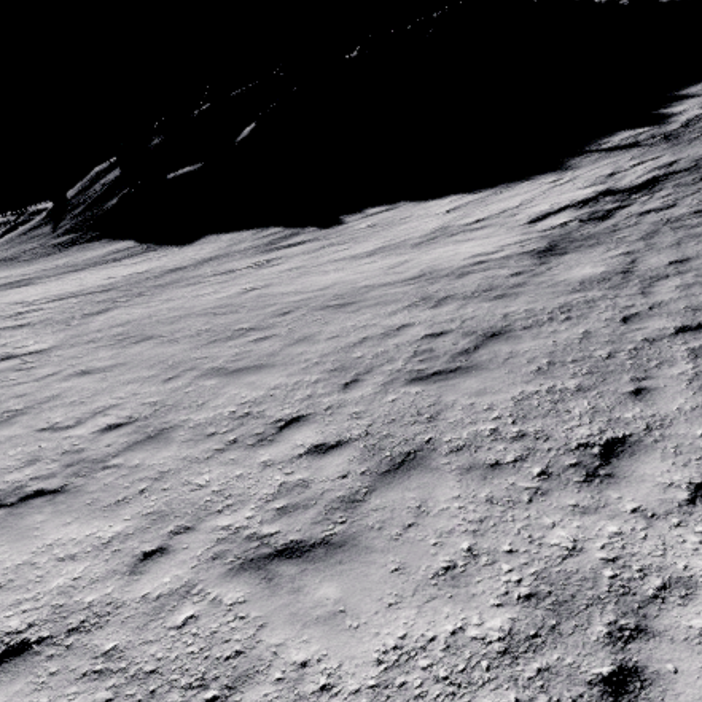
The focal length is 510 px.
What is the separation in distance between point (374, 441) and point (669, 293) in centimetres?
661

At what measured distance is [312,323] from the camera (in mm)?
12131

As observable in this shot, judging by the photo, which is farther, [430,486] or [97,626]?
[430,486]

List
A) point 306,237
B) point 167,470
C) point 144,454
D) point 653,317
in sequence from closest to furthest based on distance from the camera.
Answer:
point 167,470 → point 144,454 → point 653,317 → point 306,237

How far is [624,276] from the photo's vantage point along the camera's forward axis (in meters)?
10.8

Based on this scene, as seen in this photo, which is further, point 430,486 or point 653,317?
point 653,317

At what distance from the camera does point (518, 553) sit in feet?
13.4

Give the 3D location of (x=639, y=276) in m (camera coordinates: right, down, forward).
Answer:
(6.00, -1.52, 10.63)

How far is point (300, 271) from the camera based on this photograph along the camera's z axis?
19.6 m

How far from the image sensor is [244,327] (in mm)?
13076

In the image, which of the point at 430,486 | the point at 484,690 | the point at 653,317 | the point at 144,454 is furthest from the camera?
the point at 653,317

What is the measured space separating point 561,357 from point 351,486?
4094mm

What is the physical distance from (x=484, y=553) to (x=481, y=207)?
834 inches

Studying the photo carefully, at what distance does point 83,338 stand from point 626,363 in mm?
14736

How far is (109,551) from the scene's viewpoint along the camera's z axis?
16.7ft

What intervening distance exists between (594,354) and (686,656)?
17.0 feet

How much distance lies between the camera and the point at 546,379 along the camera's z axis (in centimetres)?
704

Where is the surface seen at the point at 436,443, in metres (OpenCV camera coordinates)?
(1.04, 1.12, 6.00)

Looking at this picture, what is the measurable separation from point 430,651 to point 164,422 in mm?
6075

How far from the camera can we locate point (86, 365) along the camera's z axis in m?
12.5

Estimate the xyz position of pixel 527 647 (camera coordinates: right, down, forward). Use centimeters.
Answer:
(118, 198, 321)

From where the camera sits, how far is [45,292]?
94.5ft

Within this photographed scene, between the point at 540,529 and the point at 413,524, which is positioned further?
the point at 413,524
